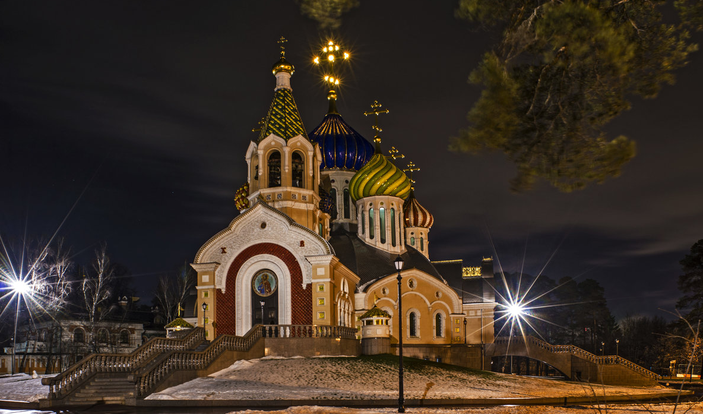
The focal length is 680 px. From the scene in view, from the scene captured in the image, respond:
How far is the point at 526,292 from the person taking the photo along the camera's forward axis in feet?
241

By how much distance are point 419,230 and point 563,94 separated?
40.2 meters

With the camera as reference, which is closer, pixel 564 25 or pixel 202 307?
pixel 564 25

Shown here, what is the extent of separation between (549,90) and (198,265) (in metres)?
24.6

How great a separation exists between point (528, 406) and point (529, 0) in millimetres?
11590

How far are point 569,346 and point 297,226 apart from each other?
16.3 metres

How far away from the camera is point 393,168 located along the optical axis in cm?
4234

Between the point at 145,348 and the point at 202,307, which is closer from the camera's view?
the point at 145,348

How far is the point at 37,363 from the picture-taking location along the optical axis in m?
40.1

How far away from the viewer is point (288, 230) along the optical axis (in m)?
31.8

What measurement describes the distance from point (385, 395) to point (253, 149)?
18.3 meters

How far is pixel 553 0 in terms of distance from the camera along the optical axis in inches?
390

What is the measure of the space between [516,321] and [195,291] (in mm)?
25880

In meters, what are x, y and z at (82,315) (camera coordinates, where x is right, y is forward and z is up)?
(-19.35, 48.86, -7.78)

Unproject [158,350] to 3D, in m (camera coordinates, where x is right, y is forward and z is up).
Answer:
(-6.96, 24.50, -5.17)

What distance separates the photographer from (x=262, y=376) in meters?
23.4

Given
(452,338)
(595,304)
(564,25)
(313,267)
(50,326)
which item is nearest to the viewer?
(564,25)

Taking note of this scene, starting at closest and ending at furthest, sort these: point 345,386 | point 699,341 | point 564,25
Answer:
point 564,25 < point 699,341 < point 345,386

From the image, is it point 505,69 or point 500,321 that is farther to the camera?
point 500,321

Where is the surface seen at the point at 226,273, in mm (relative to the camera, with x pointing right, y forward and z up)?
(-5939, 32247, -3161)

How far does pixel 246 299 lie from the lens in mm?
32062

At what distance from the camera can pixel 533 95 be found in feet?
36.3

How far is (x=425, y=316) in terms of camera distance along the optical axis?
38509mm
